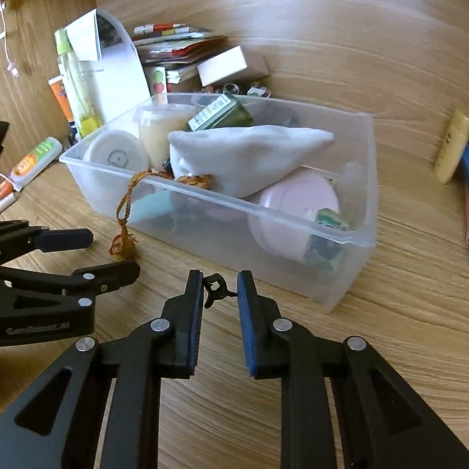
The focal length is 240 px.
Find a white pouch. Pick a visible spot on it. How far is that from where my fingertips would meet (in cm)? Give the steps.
Where the fingertips would meet: pixel (219, 285), depth ≈ 12.9 cm
White pouch: pixel (244, 160), depth ≈ 11.9 cm
Forward = object depth − fingertip depth = 11.9 − 12.9 = -1.0 cm
Right of the fingertips ≈ 1.2 cm
Down from the fingertips ≈ -6.6 cm
Total distance = √(forward² + right² + down²) = √((-1.0)² + 1.2² + (-6.6)²) = 6.8 cm
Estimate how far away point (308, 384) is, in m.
0.049
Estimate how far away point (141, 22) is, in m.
0.326
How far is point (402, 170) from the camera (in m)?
0.243
